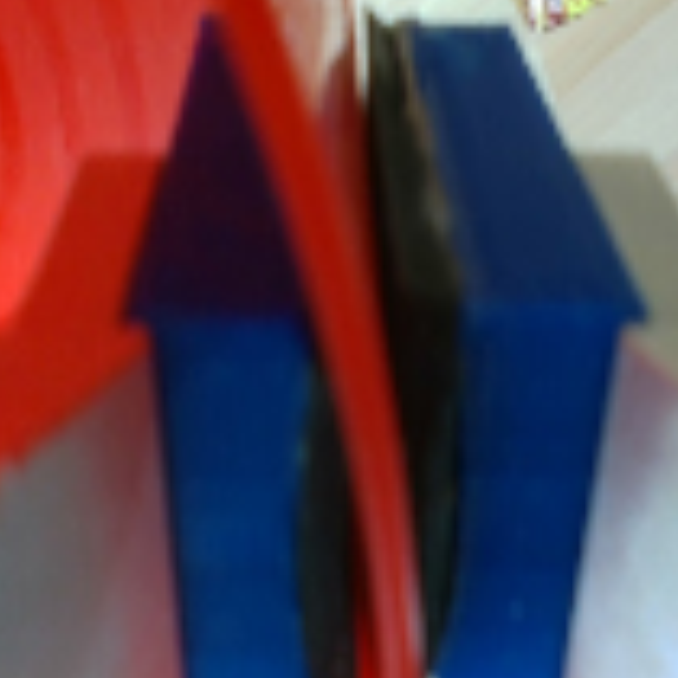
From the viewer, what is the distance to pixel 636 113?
0.50m

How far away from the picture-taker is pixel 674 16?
475mm

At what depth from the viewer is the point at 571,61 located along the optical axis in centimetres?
48.4

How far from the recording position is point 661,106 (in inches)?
19.63
